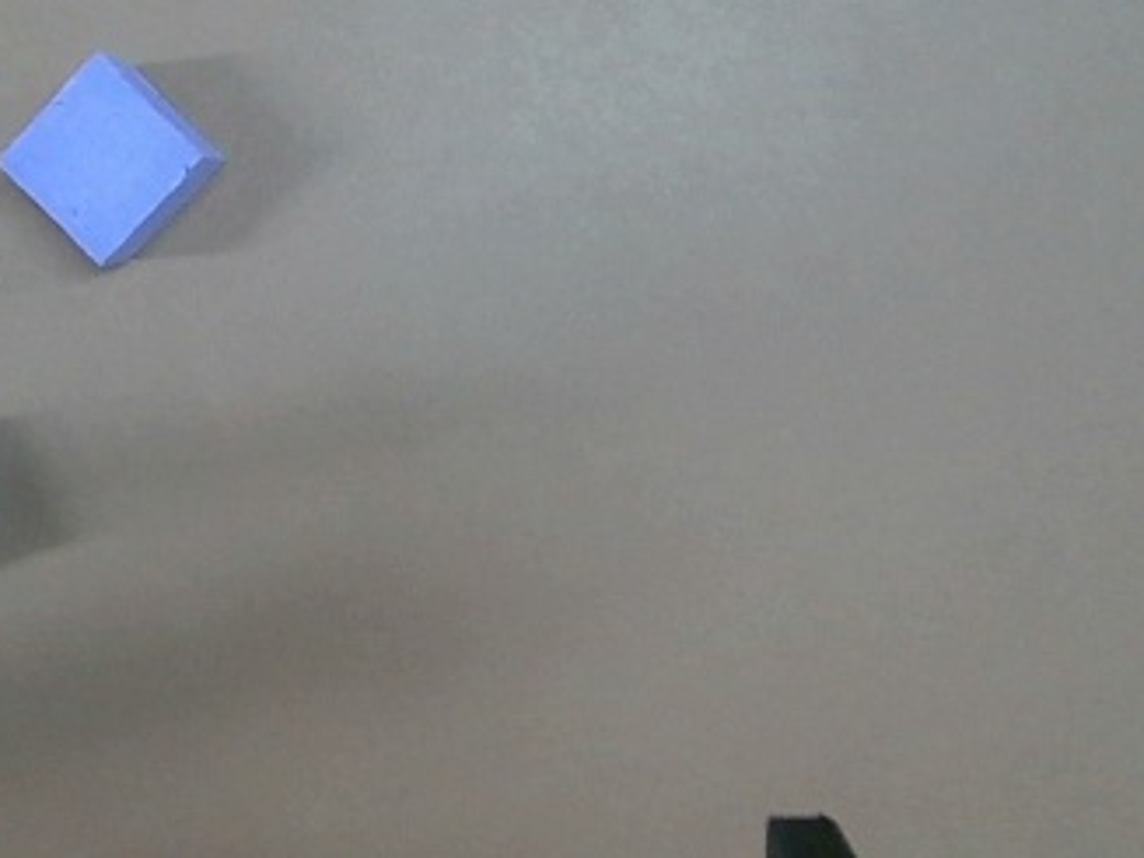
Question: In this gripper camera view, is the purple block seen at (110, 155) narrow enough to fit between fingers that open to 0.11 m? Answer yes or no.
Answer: Yes

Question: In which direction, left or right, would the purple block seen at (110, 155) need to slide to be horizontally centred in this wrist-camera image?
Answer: Right

